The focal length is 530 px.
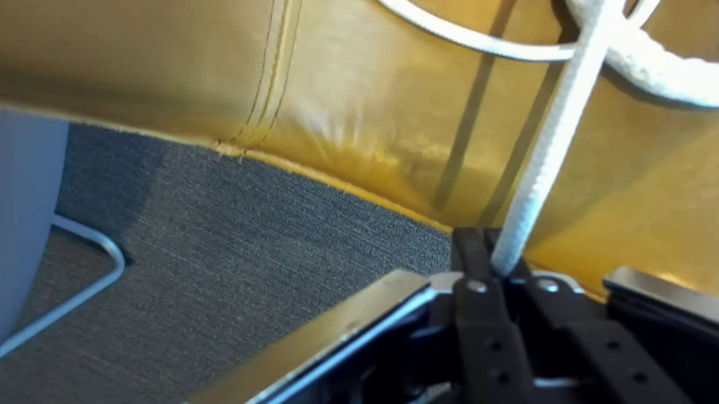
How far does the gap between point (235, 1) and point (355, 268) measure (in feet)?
2.953

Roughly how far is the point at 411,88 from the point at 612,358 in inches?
6.82

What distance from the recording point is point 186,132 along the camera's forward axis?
0.687 feet

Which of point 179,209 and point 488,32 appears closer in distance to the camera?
point 488,32

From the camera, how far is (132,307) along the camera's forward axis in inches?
45.71

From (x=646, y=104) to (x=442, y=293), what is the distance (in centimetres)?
17.3

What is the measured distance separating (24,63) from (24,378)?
4.409ft

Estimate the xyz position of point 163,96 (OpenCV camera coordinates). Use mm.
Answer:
(-68, -37, 189)

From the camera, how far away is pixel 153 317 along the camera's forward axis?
116.0cm

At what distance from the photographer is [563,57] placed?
0.230 meters

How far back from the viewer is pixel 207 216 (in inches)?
43.25

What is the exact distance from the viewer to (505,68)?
0.238 meters

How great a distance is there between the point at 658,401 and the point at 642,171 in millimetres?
194

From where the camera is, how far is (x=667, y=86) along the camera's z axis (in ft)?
0.738

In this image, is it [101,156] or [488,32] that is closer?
[488,32]

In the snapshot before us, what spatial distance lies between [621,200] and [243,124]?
0.586ft

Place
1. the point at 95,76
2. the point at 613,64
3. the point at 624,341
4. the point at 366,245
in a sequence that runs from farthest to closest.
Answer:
the point at 366,245, the point at 613,64, the point at 95,76, the point at 624,341

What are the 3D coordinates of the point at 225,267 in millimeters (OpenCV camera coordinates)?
(-276, 137, 1116)

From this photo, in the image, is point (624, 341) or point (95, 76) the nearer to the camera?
point (624, 341)

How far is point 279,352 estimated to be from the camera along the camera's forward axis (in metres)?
0.102

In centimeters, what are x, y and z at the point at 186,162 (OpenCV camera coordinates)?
(-34.5, -7.9, 108.3)

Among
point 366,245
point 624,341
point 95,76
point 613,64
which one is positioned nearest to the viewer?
point 624,341

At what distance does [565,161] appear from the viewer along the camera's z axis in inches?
9.73
